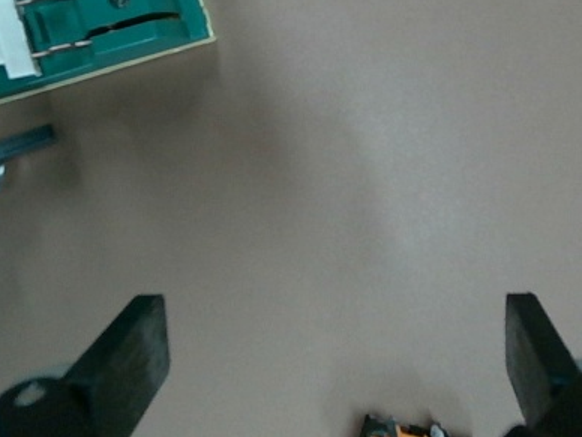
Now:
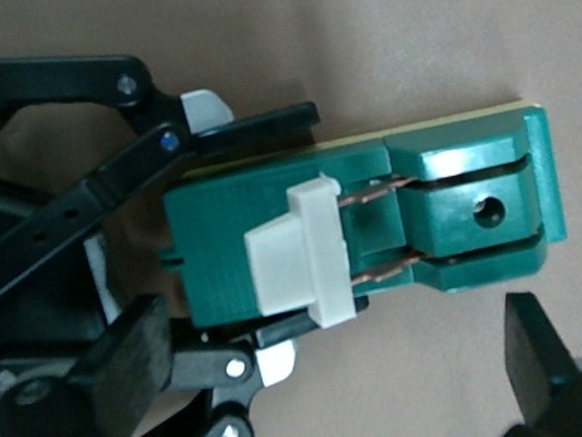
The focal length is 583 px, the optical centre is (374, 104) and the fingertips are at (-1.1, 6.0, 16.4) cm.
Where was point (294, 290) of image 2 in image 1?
out of view
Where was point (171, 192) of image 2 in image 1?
out of view
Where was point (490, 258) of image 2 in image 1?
[123, 28]
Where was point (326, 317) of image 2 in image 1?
[11, 72]
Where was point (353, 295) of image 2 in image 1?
[32, 57]
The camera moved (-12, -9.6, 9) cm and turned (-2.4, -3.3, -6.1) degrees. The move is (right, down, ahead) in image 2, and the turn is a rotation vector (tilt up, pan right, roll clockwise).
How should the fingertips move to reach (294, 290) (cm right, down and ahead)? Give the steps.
In image 1: out of view, so can't triangulate
Depth: about 15.2 cm
Right of the camera = (x - centre x) * depth / focal length = (294 - 374) * 15.2 / 583 = -2.1 cm
Down from the camera = (y - centre y) * depth / focal length = (290 - 104) * 15.2 / 583 = 4.8 cm
From the fingertips = (right, down, depth) - fingertips = (-2.1, 4.8, 15.2) - (-1.1, 6.0, 16.4) = (-1.0, -1.2, -1.2) cm
Between the fingers? maybe
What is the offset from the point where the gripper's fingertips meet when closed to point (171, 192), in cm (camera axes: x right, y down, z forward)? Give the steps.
In image 1: out of view, so can't triangulate
Depth: about 17.1 cm
Right of the camera = (x - centre x) * depth / focal length = (171 - 374) * 17.1 / 583 = -6.0 cm
Down from the camera = (y - centre y) * depth / focal length = (192 - 104) * 17.1 / 583 = 2.6 cm
From the fingertips = (right, down, depth) - fingertips = (-6.0, 2.6, 17.1) - (-1.1, 6.0, 16.4) = (-4.9, -3.4, 0.7) cm
Between the fingers? no
